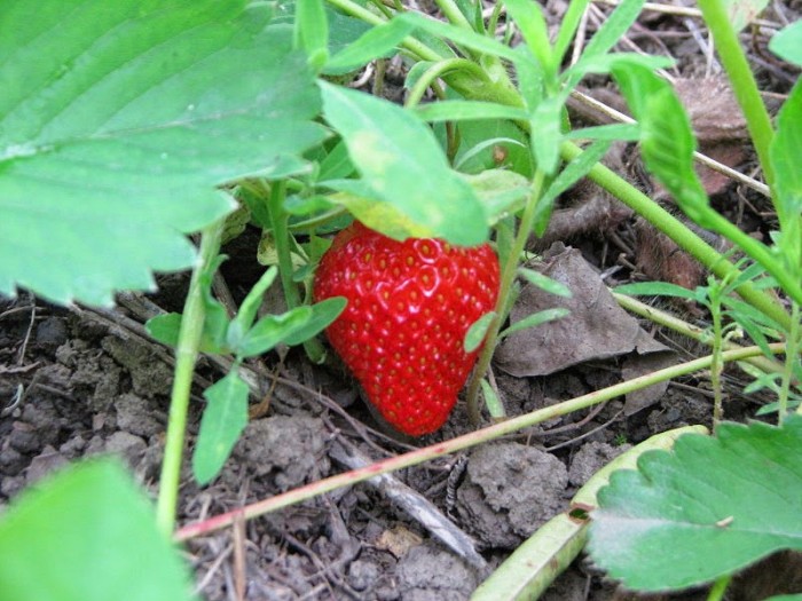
In reality, the ripe red strawberry at <406, 318> is 3.1 cm wide.
From one end to the other, the green stem at <455, 444> is roughly 11.1 cm.
Between the ripe red strawberry at <406, 318> and the green leaf at <405, 165>, the greater distance from the camera belongs to the ripe red strawberry.
Going straight from the green stem at <455, 444> to the ripe red strawberry at <406, 318> covers 2.4 cm.
